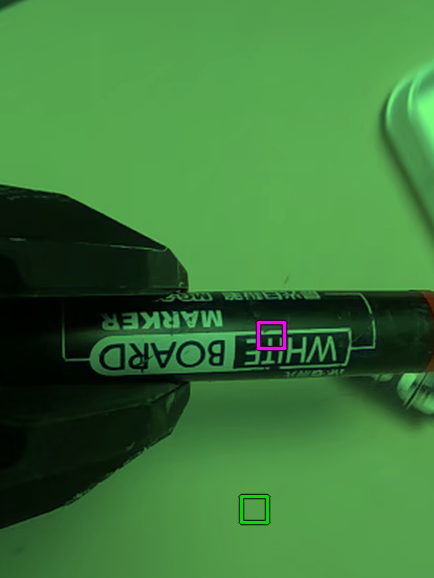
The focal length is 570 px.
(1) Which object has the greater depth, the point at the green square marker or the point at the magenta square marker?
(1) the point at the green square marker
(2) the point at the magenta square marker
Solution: 1
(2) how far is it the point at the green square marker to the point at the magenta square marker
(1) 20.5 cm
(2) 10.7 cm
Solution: 2
